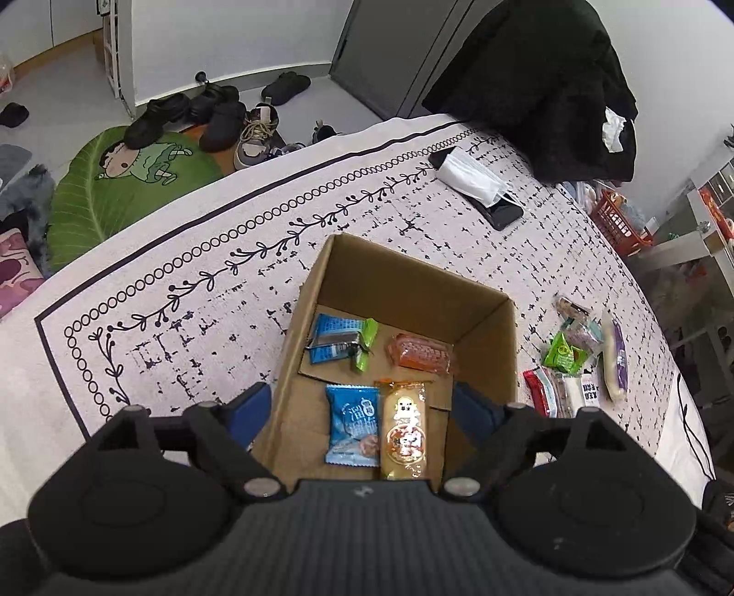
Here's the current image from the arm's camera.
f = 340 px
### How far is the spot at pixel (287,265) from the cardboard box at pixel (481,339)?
19.8 cm.

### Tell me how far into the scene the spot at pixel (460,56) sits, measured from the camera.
59.4 cm.

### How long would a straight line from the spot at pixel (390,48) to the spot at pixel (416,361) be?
137.1 cm.

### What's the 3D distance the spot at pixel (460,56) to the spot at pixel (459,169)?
41.9 cm.

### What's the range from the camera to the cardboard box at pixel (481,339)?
28.9 cm.

